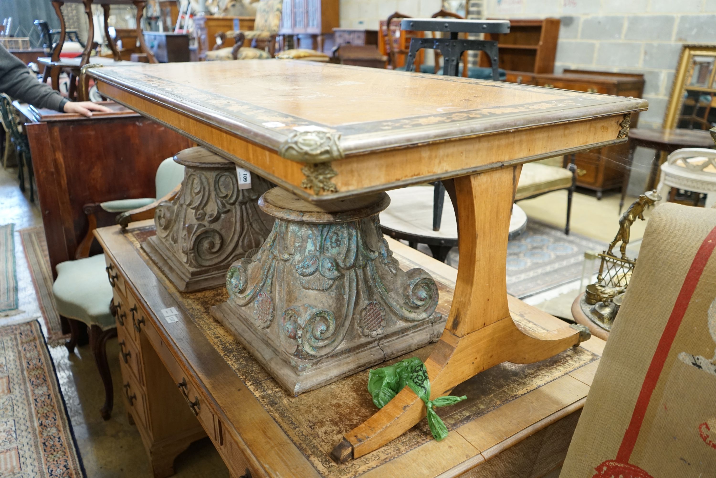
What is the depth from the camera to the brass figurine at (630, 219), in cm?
153.7
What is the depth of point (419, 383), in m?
0.945
